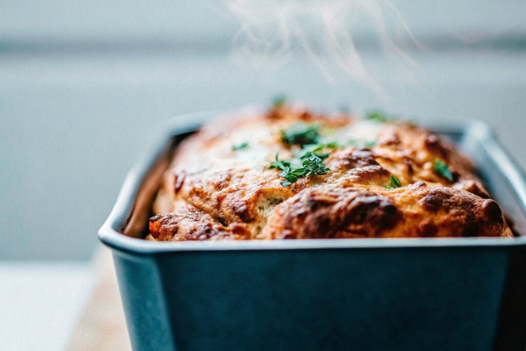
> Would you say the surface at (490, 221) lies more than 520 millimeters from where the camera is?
No.
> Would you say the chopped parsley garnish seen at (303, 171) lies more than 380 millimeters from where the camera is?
No.
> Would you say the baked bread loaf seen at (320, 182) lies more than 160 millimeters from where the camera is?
Yes.
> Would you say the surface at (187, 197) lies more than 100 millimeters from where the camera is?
Yes.
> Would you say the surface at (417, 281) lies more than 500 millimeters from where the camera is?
No.
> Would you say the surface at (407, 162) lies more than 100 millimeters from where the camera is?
Yes.
